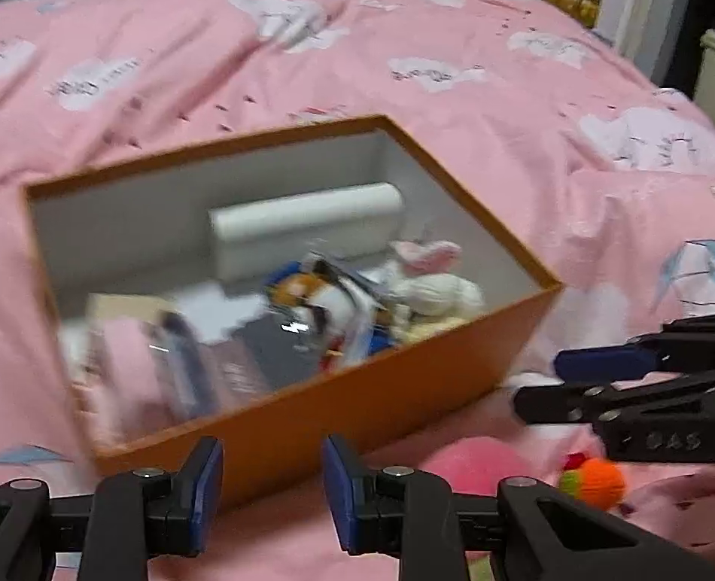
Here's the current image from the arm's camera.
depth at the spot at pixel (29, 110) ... 57.4 cm
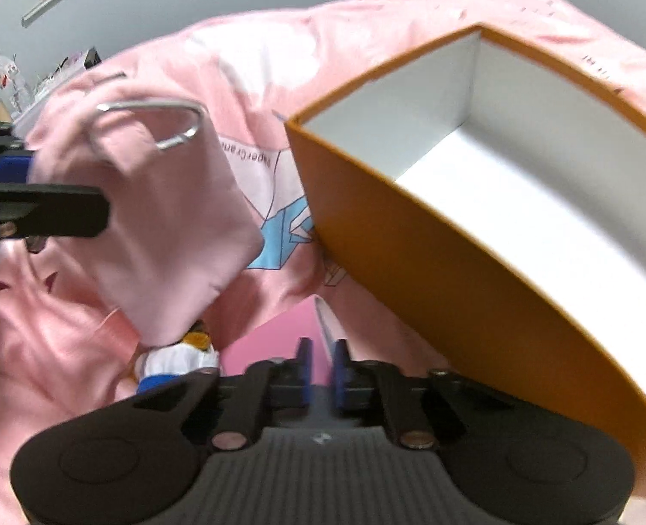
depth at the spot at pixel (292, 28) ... 25.1 cm
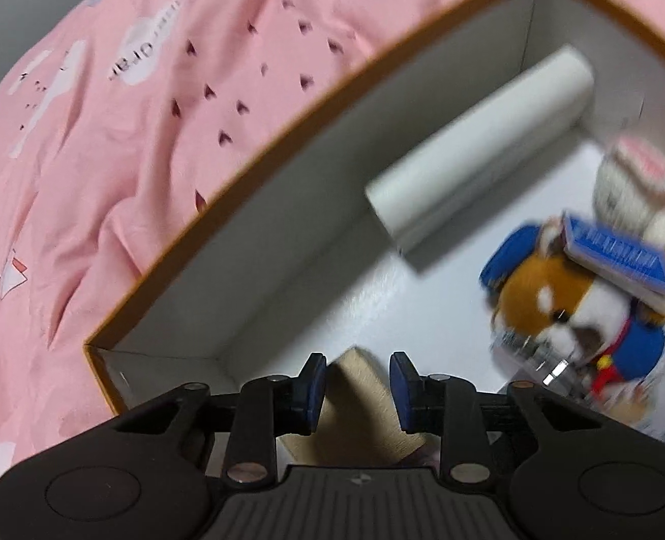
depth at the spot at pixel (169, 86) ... 26.4 cm
